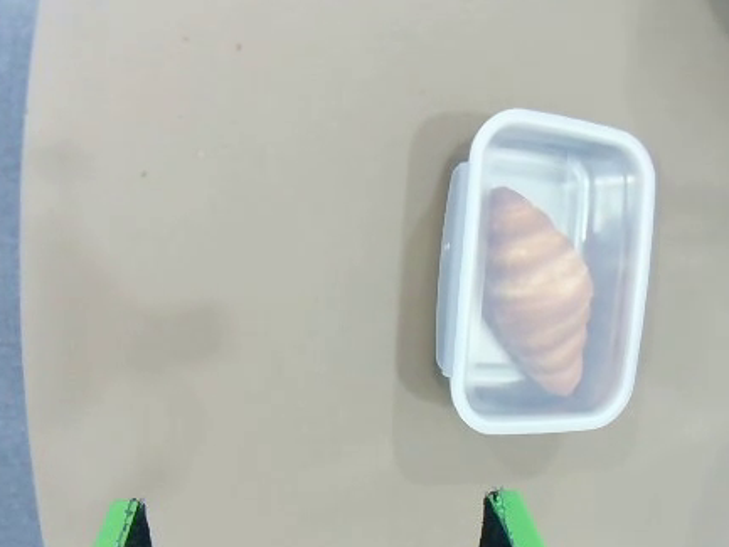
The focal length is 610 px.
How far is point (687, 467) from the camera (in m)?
0.487
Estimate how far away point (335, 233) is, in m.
0.380
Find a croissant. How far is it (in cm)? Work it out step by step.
Pixel: (537, 290)
Edges: (536, 380), (540, 210)
Apparent size = sqrt((540 - 536)^2 + (380 - 210)^2) = 170 px
True size: about 12.1 cm
Distance = focal length * true size / apparent size = 610 * 12.1 / 170 = 43.4 cm
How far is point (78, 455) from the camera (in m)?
0.373
